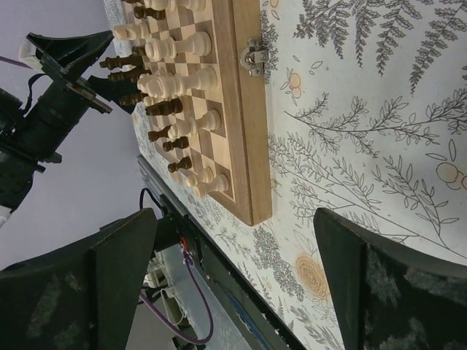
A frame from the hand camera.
Prompt: To get to the floral cloth at column 365, row 76, must the board at column 234, row 149 move right or left in the picture?
Response: Right.

Prompt: Looking at the floral cloth at column 365, row 76, would the board at column 234, row 149 have to come closer to the camera or go farther from it to end up there?
Response: Closer.

Prompt: in the photo, does the floral cloth at column 365, row 76 have to go down or up to get to the board at column 234, row 149?
Response: Down.

